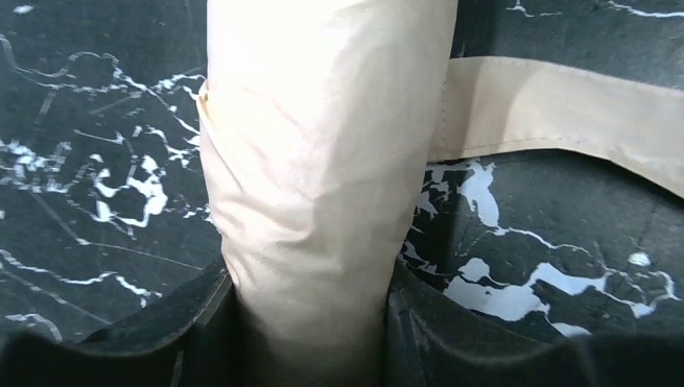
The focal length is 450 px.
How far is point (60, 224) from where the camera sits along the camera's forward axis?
0.204m

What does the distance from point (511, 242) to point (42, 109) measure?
0.211 meters

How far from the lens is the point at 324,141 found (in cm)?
9.0

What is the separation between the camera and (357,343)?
10.4 centimetres

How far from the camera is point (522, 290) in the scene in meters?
0.137

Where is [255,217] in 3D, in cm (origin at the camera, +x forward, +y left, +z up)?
(9.7, 1.9, -0.5)

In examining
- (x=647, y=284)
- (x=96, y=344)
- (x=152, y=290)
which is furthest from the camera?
(x=152, y=290)

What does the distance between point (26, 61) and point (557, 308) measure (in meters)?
0.247

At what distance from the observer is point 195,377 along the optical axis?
8.0cm

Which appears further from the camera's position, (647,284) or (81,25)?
(81,25)

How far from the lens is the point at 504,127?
0.129 metres

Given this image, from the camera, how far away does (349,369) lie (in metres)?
0.105

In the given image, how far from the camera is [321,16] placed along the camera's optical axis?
3.44 inches

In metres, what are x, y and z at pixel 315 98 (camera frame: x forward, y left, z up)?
(0.090, 0.005, 0.019)

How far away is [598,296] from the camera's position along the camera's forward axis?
130 mm

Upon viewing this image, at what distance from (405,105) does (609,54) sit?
0.072m

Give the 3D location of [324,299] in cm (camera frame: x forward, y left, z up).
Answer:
(9.8, 0.4, -2.3)

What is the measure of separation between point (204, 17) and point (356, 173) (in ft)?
0.384

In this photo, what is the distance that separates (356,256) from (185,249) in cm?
10.7

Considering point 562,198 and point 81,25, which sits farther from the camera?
point 81,25

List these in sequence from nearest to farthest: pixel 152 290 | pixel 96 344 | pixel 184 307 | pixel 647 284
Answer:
pixel 96 344 < pixel 184 307 < pixel 647 284 < pixel 152 290

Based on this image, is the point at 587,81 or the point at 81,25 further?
the point at 81,25

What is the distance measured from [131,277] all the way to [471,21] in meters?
0.166
